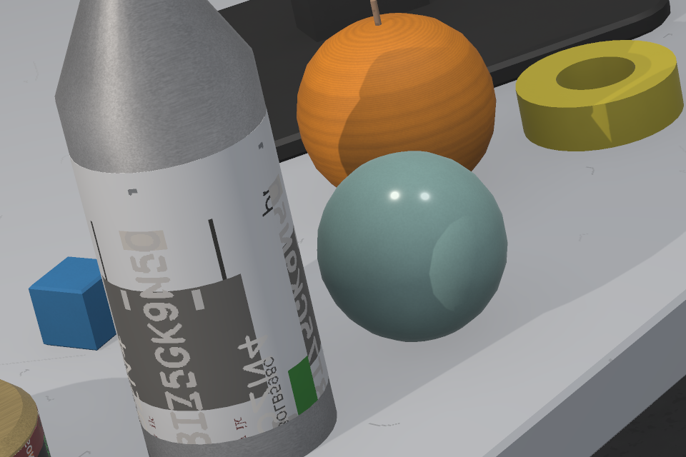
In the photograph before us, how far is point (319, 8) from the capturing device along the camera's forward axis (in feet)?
4.291

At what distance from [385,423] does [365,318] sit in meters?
0.045

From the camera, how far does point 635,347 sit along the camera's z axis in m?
1.027

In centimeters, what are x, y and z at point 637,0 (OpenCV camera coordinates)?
(12.6, -9.8, 128.1)

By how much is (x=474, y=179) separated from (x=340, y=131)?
10.4cm

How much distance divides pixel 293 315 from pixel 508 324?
10.3cm

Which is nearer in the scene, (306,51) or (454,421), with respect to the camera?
(454,421)

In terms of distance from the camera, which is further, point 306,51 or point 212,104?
point 306,51

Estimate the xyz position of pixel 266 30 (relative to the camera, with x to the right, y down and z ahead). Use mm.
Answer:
(-34, -89, 1339)

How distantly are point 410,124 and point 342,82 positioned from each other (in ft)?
0.101

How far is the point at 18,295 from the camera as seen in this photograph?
1.160m

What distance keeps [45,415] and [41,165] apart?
235 millimetres

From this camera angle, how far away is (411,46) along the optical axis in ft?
3.704

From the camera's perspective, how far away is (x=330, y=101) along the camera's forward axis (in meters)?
1.130

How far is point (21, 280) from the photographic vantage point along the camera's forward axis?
1172mm

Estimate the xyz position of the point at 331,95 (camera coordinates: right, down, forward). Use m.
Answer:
(-0.004, -0.050, 1.129)

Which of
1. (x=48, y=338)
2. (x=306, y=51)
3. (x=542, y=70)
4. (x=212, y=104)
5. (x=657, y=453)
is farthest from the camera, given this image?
(x=657, y=453)

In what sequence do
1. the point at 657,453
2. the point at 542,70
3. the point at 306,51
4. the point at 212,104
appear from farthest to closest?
the point at 657,453 > the point at 306,51 > the point at 542,70 > the point at 212,104

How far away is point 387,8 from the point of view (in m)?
1.320

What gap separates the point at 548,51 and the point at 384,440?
30.5 centimetres

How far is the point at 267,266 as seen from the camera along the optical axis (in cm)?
96.9

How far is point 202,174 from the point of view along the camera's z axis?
0.946 m
